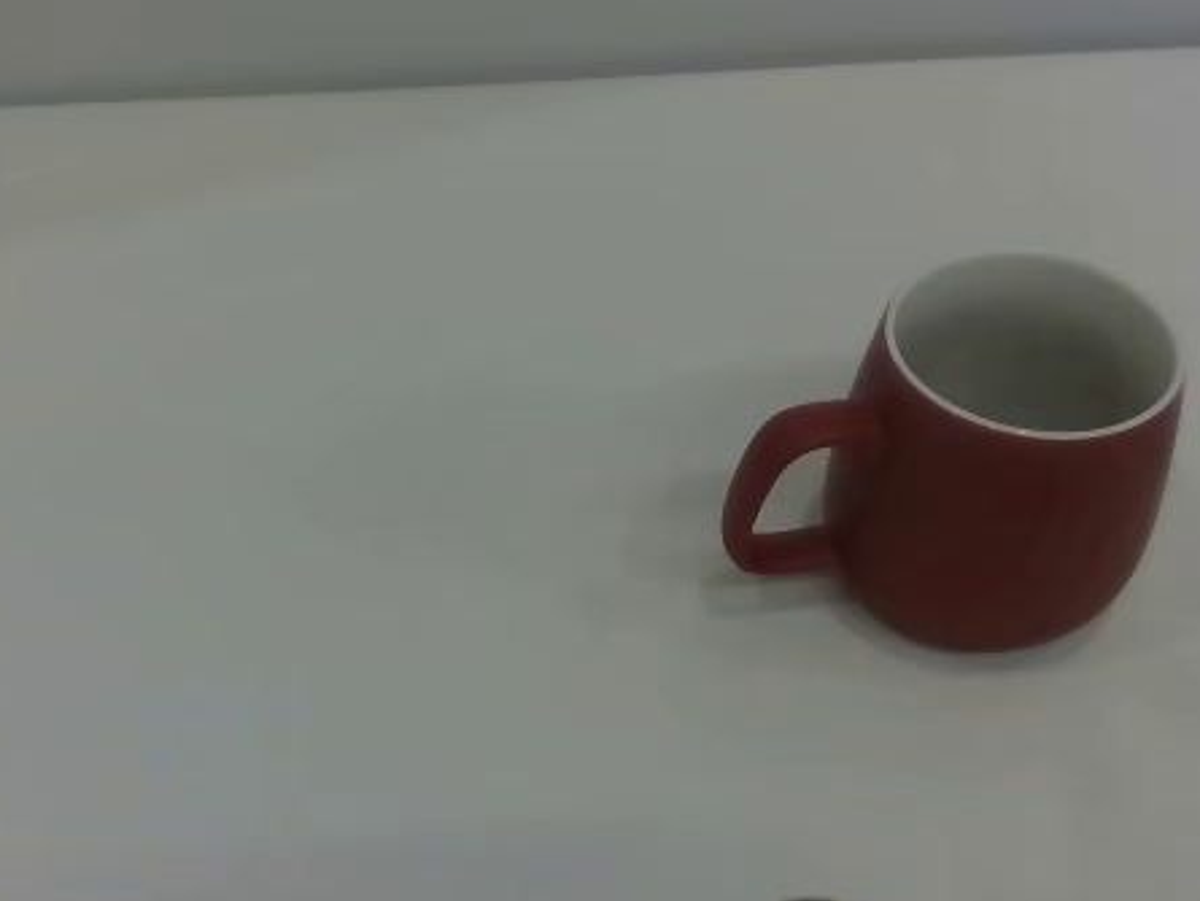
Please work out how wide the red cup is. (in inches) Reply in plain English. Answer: My estimate is 3.5 inches.
